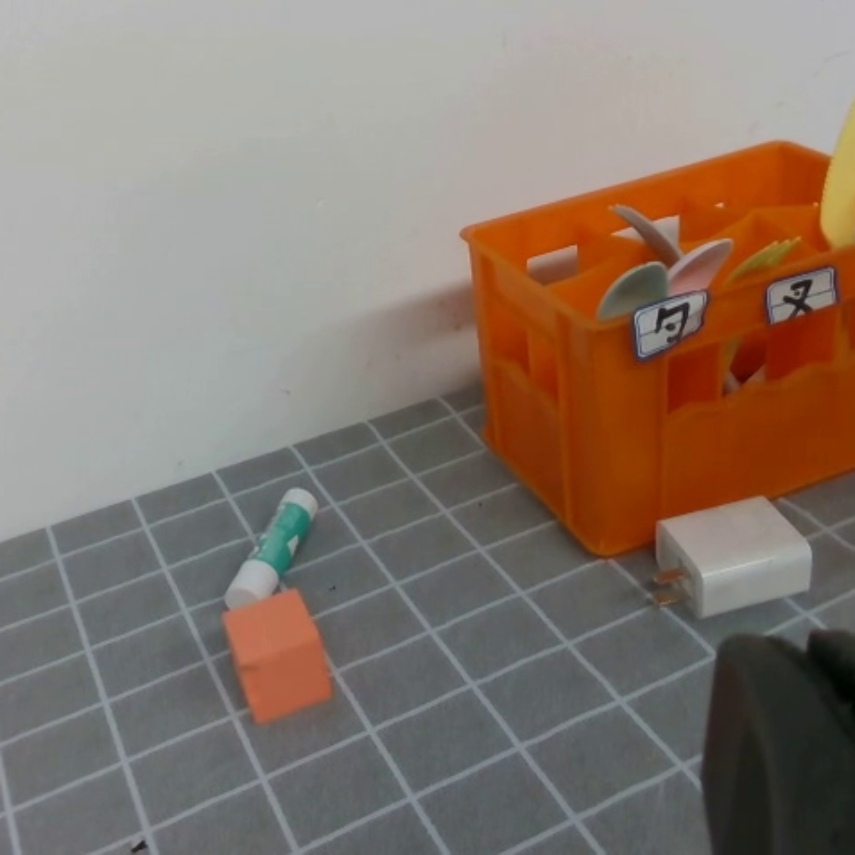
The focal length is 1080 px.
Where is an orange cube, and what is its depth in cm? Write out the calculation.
Pixel: (275, 639)
Edge pixels: (260, 602), (297, 709)
Size in pixels = √((297 − 260)² + (709 − 602)²) = 113 px
Actual size ≈ 4.9 cm
Depth = focal length × actual size / size in pixels = 1080 × 4.9 / 113 = 46.8 cm
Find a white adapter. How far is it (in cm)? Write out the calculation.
Pixel: (737, 554)
Edge pixels: (659, 574), (804, 538)
Size in pixels = √((804 − 659)² + (574 − 538)²) = 149 px
Actual size ≈ 6.5 cm
Depth = focal length × actual size / size in pixels = 1080 × 6.5 / 149 = 47.1 cm
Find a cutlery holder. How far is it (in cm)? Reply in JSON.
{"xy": [613, 416], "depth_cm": 49.1}
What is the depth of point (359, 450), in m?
0.644
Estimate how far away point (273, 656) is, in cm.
45.8
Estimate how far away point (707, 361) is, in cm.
51.0
